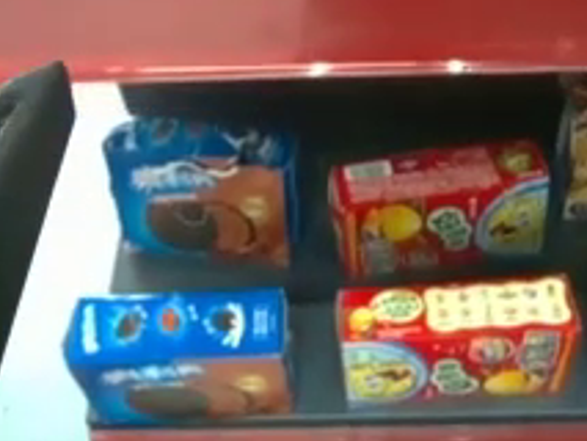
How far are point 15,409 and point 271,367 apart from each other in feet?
2.59

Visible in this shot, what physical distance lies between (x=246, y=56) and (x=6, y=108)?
202 mm

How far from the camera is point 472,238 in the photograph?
692 millimetres

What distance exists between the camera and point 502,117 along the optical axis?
2.369ft

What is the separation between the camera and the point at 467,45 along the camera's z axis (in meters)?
0.30

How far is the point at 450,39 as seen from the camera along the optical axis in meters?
0.30

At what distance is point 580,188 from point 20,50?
19.68 inches

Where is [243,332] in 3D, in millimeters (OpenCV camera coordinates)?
(-32, 75, 631)

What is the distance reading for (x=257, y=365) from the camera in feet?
2.05

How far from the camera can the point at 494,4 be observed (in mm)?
294

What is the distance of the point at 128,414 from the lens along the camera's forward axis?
66.7 centimetres

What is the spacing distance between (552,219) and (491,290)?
0.14 meters

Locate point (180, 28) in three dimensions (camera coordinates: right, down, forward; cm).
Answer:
(-3.7, -6.5, 30.8)

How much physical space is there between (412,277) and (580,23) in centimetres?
44.2

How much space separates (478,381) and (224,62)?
40.2 cm

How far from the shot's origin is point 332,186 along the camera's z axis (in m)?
0.68

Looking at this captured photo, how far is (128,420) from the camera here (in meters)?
0.67

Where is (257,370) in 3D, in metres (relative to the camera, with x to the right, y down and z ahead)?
(-0.022, 0.100, 0.628)
